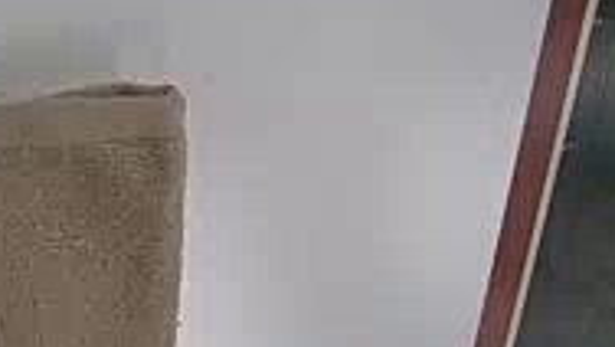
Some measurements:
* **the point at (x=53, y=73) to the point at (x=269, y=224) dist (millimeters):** 155
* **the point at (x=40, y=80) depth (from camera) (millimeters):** 239
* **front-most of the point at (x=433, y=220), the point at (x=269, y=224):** point at (x=269, y=224)
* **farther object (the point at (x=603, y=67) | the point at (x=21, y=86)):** point at (x=603, y=67)
